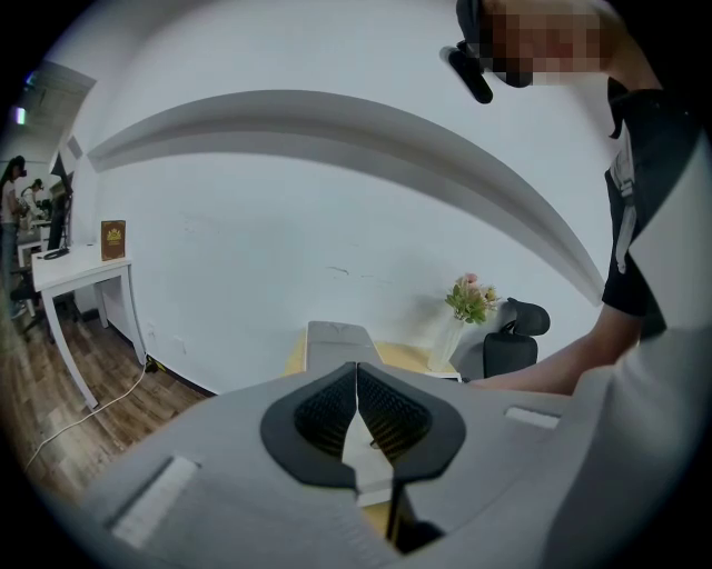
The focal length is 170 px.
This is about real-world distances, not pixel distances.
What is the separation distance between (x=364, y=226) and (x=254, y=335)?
25.62 inches

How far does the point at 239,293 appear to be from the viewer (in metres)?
0.610

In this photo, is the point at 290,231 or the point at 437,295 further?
the point at 437,295

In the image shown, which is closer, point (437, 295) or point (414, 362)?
point (414, 362)

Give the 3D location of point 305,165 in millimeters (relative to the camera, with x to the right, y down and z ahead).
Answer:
(-195, -434, 530)

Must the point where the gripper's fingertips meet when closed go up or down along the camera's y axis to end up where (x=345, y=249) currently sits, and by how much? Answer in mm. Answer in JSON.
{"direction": "up", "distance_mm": 172}

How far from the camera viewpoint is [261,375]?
2.265 feet

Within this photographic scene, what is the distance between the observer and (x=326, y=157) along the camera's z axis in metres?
0.529

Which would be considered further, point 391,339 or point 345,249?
point 391,339

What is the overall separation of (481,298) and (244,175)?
3.199 ft

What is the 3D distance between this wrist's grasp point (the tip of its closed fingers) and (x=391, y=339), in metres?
0.622

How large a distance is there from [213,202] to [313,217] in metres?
0.454

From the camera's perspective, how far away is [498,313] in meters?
0.728

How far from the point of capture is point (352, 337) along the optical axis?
0.514 m

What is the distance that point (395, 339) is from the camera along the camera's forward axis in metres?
0.689

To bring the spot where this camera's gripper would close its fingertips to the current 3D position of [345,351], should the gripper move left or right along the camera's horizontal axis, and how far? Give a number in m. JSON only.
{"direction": "left", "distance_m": 0.043}

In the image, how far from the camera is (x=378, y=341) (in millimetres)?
683

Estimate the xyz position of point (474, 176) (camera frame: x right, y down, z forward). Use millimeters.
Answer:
(510, -467, 575)

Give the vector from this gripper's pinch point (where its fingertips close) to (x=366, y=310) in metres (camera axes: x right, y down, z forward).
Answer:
(0.025, 0.059, 0.541)

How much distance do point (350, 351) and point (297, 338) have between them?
316 mm

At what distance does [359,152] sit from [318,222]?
12.25 inches

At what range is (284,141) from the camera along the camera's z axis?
50.2 cm

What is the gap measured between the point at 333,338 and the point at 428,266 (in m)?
0.453

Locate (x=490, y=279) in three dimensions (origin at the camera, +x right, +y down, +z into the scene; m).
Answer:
(0.627, -0.012, 0.677)

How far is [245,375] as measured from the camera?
688 millimetres
